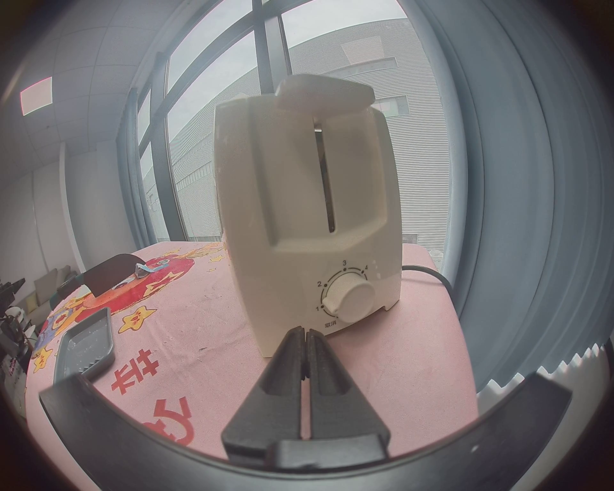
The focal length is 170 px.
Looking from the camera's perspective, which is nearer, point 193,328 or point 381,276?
point 381,276

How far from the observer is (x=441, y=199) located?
0.425 meters

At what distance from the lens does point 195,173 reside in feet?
3.439

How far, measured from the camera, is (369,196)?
9.9 cm

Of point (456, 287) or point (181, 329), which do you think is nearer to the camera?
point (181, 329)

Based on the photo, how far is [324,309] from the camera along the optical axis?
9.7cm

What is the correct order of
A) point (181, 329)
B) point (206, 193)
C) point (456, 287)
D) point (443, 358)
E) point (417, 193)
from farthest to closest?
point (206, 193), point (417, 193), point (456, 287), point (181, 329), point (443, 358)

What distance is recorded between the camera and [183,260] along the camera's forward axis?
36.0cm

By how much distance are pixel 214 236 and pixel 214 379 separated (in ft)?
4.124

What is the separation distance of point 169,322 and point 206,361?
88mm

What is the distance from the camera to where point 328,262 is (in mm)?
90

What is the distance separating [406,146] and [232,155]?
57.6 centimetres

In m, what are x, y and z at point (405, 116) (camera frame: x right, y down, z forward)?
(0.314, -0.413, 0.399)

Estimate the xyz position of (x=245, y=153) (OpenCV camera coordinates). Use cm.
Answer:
(-2.8, -4.2, 6.7)

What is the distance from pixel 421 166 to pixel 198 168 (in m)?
1.320

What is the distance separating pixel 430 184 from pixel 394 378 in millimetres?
556

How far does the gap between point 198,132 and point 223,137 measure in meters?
1.341

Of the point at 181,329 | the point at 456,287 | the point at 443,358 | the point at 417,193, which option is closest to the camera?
the point at 443,358

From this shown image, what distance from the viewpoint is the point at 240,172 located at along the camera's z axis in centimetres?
6.9

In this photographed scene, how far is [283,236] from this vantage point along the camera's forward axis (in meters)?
0.082

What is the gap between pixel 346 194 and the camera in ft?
0.305

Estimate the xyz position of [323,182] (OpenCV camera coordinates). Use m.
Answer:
(0.009, -0.034, 0.086)
